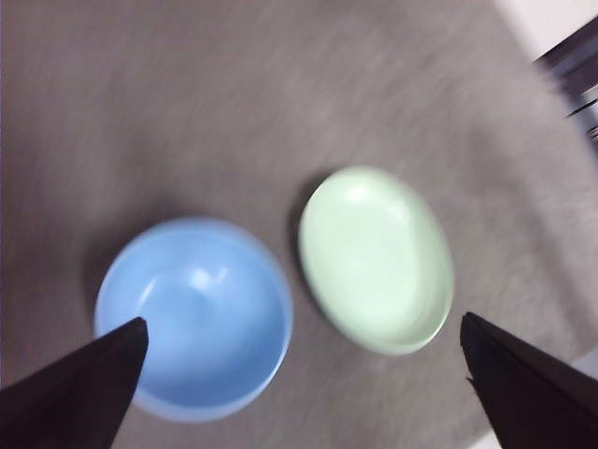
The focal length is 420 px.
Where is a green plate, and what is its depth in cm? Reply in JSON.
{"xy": [377, 264], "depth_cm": 46.6}
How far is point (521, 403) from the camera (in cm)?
9.3
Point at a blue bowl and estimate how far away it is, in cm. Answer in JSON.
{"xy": [208, 289], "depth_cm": 35.8}
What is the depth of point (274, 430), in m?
0.351
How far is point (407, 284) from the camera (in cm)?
47.9
